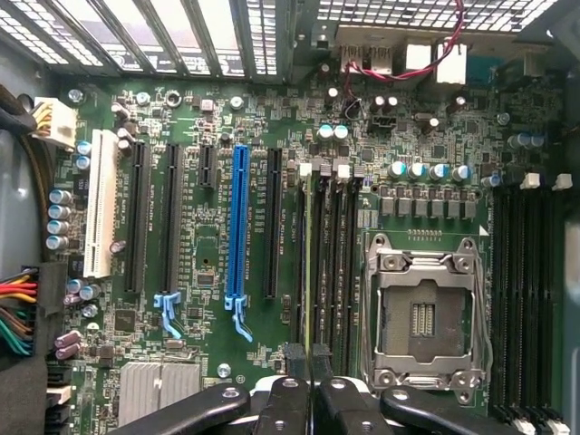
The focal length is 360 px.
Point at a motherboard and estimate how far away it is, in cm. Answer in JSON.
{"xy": [246, 221], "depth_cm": 22.3}
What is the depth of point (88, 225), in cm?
20.7
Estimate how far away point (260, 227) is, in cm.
22.5
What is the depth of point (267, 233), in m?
0.220
